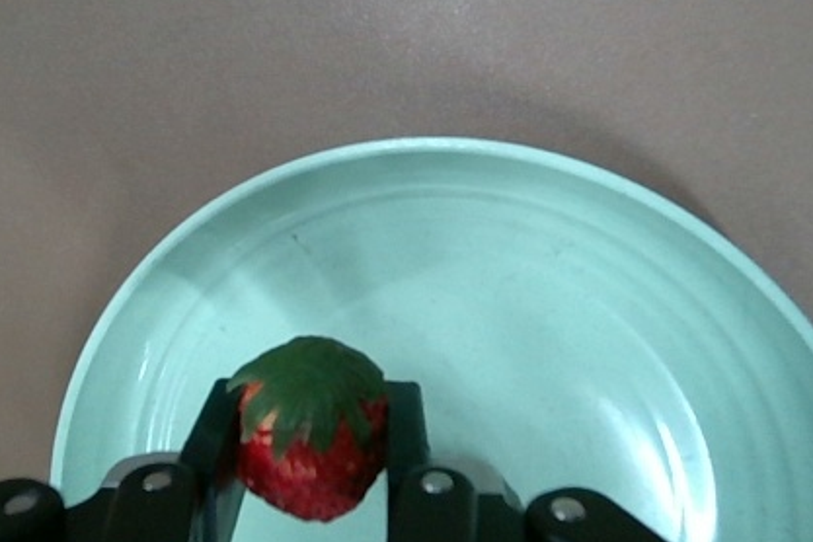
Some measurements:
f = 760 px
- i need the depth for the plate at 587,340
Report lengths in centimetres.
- 18.7 centimetres
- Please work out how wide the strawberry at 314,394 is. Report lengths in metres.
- 0.027 metres
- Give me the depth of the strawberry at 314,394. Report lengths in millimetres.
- 140 millimetres
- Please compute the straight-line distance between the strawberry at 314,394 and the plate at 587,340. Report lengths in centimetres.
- 8.0 centimetres
